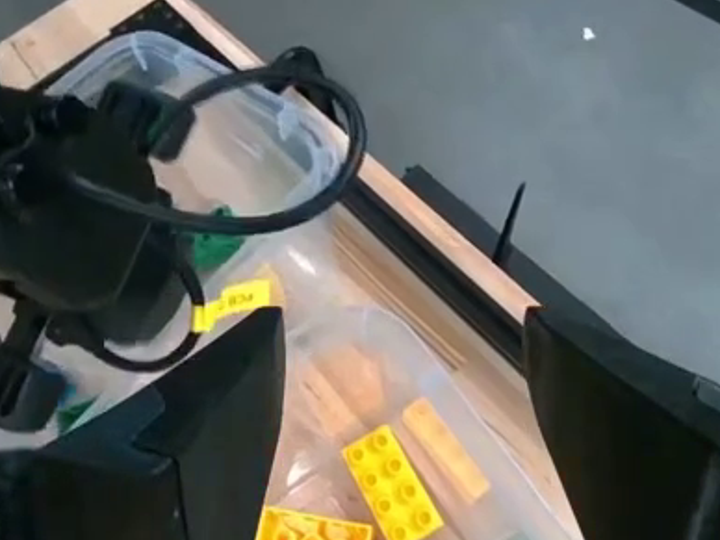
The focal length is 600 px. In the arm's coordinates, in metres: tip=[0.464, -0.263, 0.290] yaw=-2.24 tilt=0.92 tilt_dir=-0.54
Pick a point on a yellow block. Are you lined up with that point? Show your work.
Yellow block: at (403, 507)
Where the gripper would land if lowered straight down: (449, 512)
Offset right in the picture ~ -0.027 m
Offset up in the picture ~ 0.002 m
Picture right, in the arm's axes = (cos(yaw), sin(yaw)) = (cos(-2.24), sin(-2.24)) = (-0.620, -0.784)
Picture up, in the arm's axes = (-sin(yaw), cos(yaw)) = (0.784, -0.620)
Move = offset right * picture right + offset up * picture up = -0.027 * (-0.620, -0.784) + 0.002 * (0.784, -0.620) = (0.018, 0.020) m
New position = tip + move = (0.464, -0.263) + (0.018, 0.020) = (0.482, -0.243) m
Distance to move = sqrt(0.018**2 + 0.020**2) = 0.027 m
Lined up (within 0.02 m)? 0.027 >= 0.02, so no
